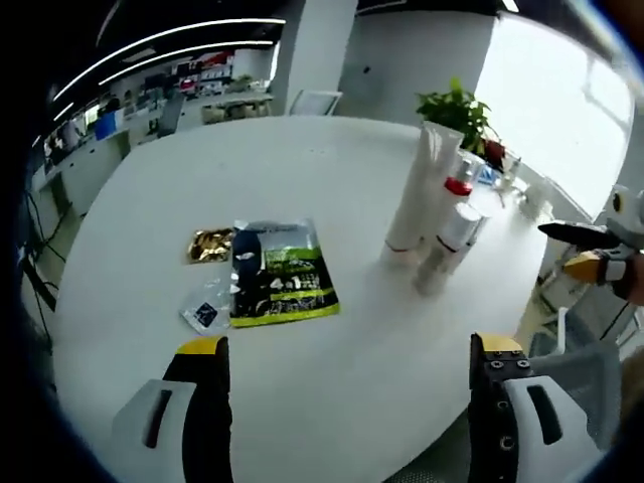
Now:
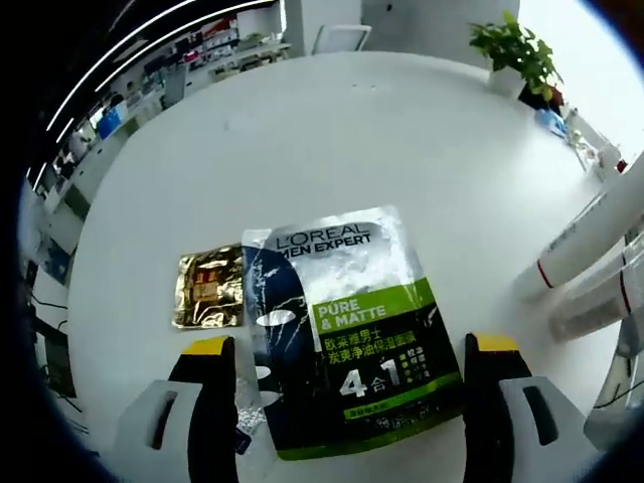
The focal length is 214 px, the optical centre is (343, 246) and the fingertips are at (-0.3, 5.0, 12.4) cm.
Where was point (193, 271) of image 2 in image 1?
[203, 237]
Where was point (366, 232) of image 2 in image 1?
[294, 227]
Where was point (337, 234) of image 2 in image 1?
[281, 227]
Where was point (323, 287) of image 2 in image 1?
[270, 246]
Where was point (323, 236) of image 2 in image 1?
[274, 227]
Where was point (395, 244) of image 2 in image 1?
[307, 232]
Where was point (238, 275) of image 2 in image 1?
[229, 240]
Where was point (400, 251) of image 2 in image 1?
[309, 235]
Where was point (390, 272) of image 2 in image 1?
[303, 243]
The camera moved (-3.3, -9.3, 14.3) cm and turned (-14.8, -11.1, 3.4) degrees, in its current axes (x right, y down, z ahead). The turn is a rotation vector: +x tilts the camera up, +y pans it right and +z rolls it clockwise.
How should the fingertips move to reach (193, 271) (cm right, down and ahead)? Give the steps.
Same point in image 1: (203, 237)
Lens distortion: large, but it mostly cancels out here
With the camera's turn undone = (203, 237) rotated by (14.8, 11.1, -3.4) degrees = (250, 190)
Disparity in y = 190 − 271 = -81 px
Pixels from centre = 190 − 246 = -56 px
Depth = (focal length × move down − pixels from centre × move ahead) ÷ disparity = (214 × (-9.3) − (-56) × 14.3) ÷ (-81) = (-1990.2 − (-800.8)) ÷ (-81) = -1189.4 ÷ (-81) = 14.7 cm
Right of the camera ≈ -12.6 cm
Down from the camera ≈ 2.1 cm
From the fingertips = (right, down, depth) − fingertips = (-12.6, 2.1, 14.7) − (-0.3, 5.0, 12.4) = (-12.3, -2.9, 2.3) cm
Is that point where the fingertips would close? no
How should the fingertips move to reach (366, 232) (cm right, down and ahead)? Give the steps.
Same point in image 1: (294, 227)
Lens distortion: small
With the camera's turn undone = (294, 227) rotated by (14.8, 11.1, -3.4) degrees = (332, 172)
Disparity in y = 172 − 232 = -60 px
Pixels from centre = 172 − 246 = -74 px
Depth = (focal length × move down − pixels from centre × move ahead) ÷ disparity = (214 × (-9.3) − (-74) × 14.3) ÷ (-60) = (-1990.2 − (-1058.2)) ÷ (-60) = -932 ÷ (-60) = 15.5 cm
Right of the camera = (x − centre x) × depth ÷ focal length = (366 − 343) × 15.5 ÷ 214 = 1.7 cm
Down from the camera = (y − centre y) × depth ÷ focal length = (232 − 246) × 15.5 ÷ 214 = -1.0 cm
From the fingertips = (right, down, depth) − fingertips = (1.7, -1.0, 15.5) − (-0.3, 5.0, 12.4) = (2.0, -6.0, 3.1) cm
Is that point where the fingertips would close? no
